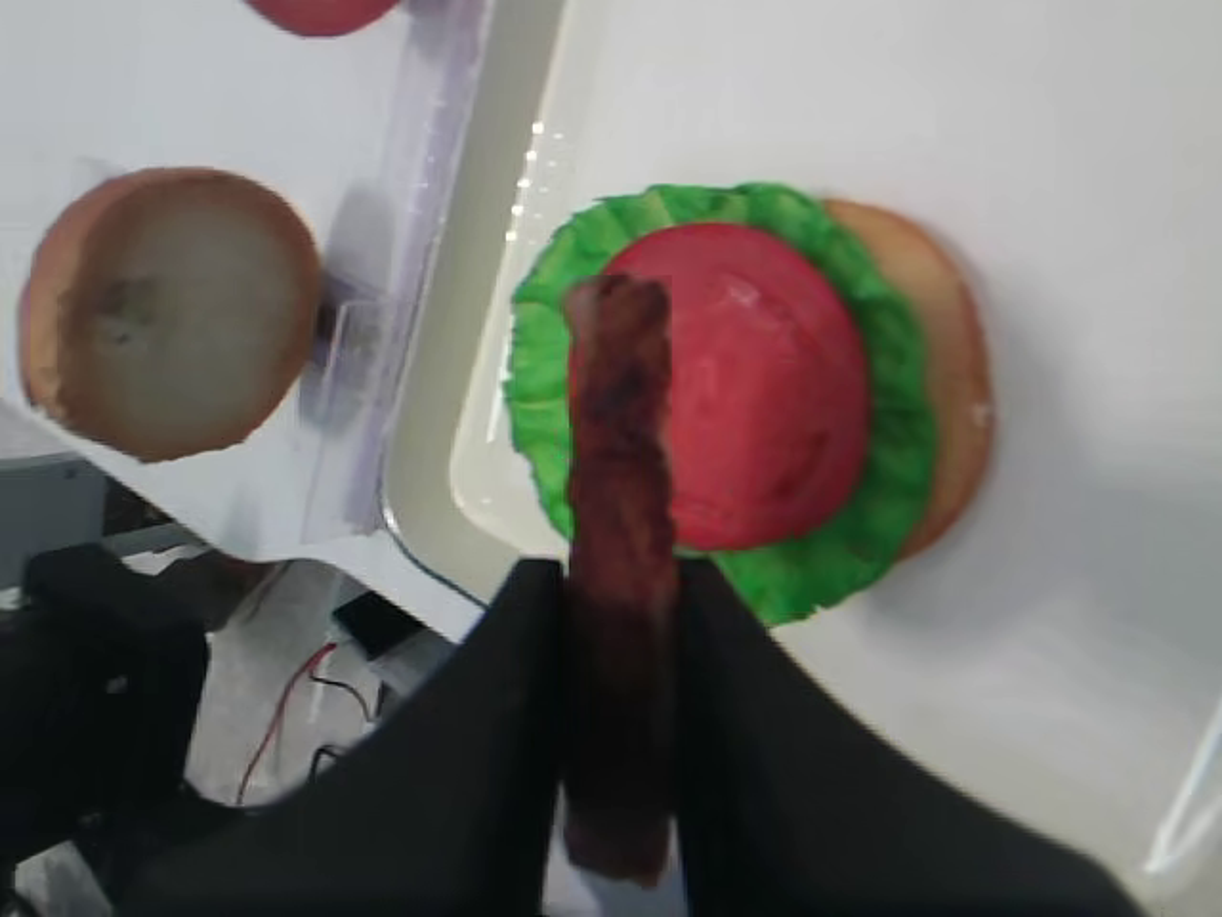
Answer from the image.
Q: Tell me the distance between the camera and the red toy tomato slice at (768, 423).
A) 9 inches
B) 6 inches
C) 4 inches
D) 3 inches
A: A)
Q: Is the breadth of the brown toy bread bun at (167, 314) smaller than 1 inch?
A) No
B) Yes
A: A)
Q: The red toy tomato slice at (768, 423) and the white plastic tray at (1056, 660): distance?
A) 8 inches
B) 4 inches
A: B)
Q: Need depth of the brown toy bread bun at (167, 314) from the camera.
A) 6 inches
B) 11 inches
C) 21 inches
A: B)
